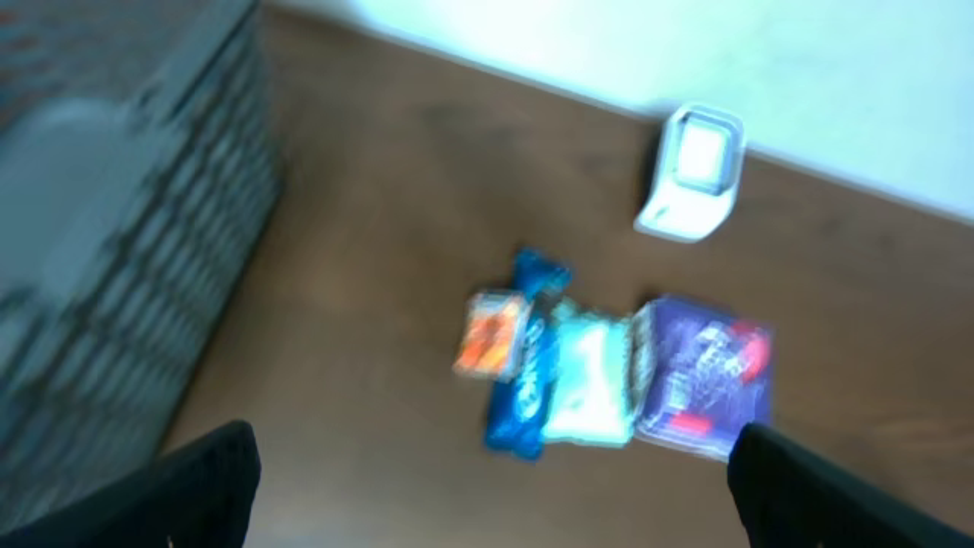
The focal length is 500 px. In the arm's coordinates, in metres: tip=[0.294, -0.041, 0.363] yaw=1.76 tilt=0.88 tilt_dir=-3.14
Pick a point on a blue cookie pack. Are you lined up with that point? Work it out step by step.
Blue cookie pack: at (522, 395)
Spot straight below the gripper: (391, 474)
Error right in the picture ≈ 0.108 m
Error up in the picture ≈ 0.067 m
Picture right, in the arm's axes = (cos(yaw), sin(yaw)) = (cos(1.76), sin(1.76)) = (-0.188, 0.982)
Picture up, in the arm's axes = (-sin(yaw), cos(yaw)) = (-0.982, -0.188)
Move = error right * picture right + error up * picture up = 0.108 * (-0.188, 0.982) + 0.067 * (-0.982, -0.188) = (-0.086, 0.093) m
Goal = tip + move = (0.294, -0.041) + (-0.086, 0.093) = (0.208, 0.052) m
Distance to move = sqrt((-0.086)^2 + 0.093^2) = 0.127 m
Lined up (within 0.02 m)? 0.127 >= 0.02, so no
